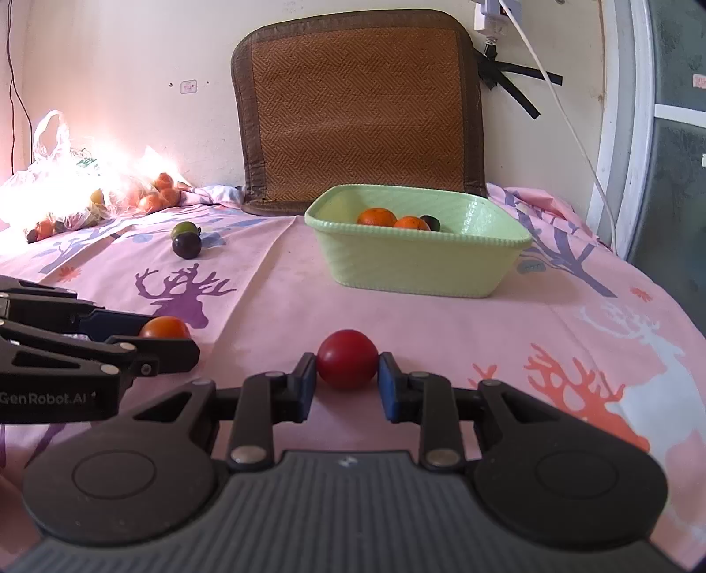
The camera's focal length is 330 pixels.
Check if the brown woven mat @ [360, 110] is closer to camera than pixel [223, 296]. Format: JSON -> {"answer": false}
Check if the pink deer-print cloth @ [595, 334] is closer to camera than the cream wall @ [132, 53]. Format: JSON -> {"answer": true}
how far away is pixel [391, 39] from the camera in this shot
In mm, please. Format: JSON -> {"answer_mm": 393}
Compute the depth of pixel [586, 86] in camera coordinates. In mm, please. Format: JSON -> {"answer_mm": 393}
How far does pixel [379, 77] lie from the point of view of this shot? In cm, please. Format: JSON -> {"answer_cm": 42.7}
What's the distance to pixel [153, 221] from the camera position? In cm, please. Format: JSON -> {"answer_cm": 41.9}
